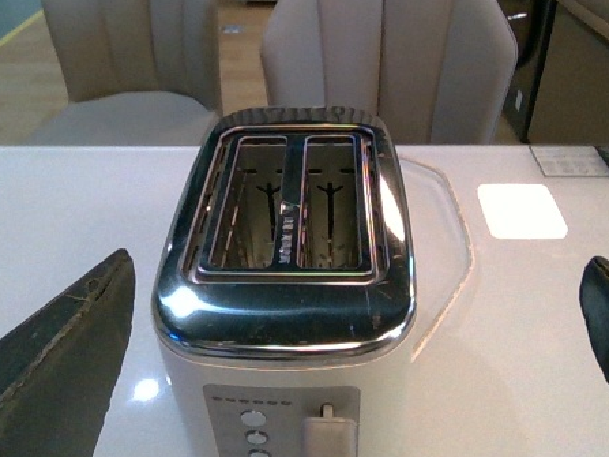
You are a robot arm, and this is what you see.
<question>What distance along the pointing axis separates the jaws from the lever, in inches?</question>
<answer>4</answer>
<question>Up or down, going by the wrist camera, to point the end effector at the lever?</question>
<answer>down</answer>
